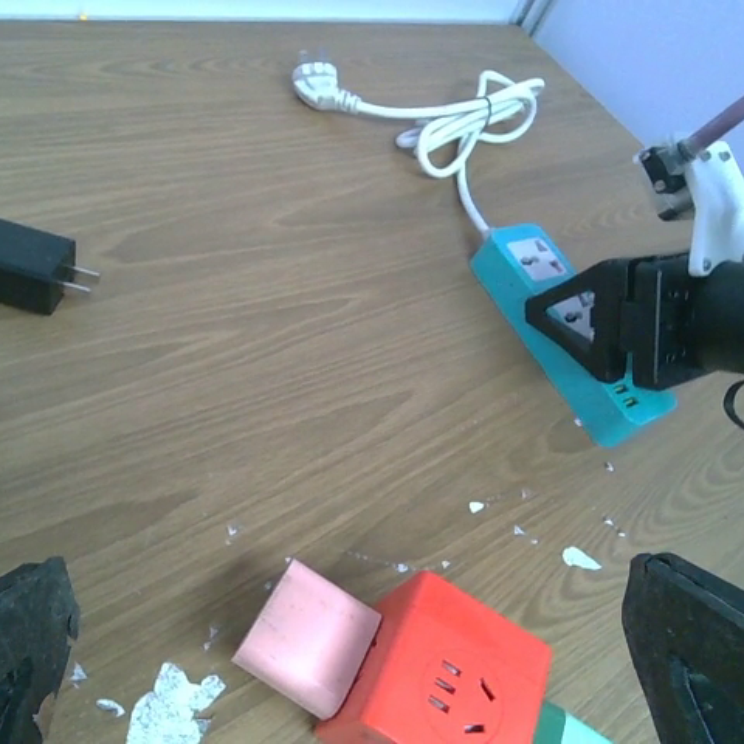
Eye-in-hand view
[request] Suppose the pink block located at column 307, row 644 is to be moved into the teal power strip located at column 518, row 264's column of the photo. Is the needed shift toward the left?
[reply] No
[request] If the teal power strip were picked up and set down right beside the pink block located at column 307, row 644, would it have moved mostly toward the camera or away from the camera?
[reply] Toward the camera
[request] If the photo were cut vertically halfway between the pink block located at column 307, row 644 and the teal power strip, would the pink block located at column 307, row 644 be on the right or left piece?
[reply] Left
